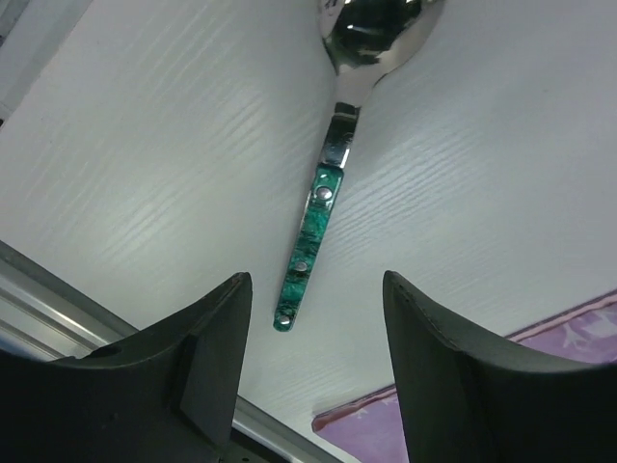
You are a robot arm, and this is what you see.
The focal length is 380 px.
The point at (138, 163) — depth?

17.6cm

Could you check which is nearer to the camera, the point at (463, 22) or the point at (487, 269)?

the point at (463, 22)

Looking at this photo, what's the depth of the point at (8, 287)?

22.9cm

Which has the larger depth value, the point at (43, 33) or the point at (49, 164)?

the point at (49, 164)

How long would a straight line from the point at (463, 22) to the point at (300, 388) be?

24.4cm

